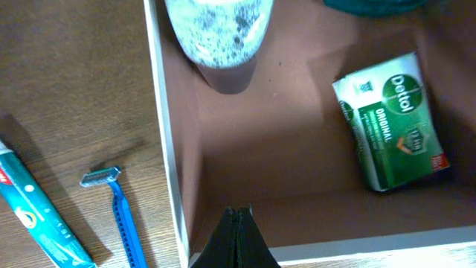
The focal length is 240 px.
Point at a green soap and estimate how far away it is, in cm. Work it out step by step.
Position in the image: (390, 122)
Edge pixels: (373, 66), (412, 181)
Apparent span = √((412 − 373)² + (181 − 66)²) = 121 px
Real span ≈ 9.0 cm
Distance from the camera = focal length × real span / apparent span = 240 × 9.0 / 121 = 17.9 cm
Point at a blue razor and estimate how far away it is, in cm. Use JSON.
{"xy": [118, 216], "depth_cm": 19.9}
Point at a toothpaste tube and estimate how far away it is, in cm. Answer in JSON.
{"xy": [37, 216], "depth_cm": 19.3}
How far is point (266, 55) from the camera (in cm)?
19.9
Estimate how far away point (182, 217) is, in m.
0.119
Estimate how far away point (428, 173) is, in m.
0.176
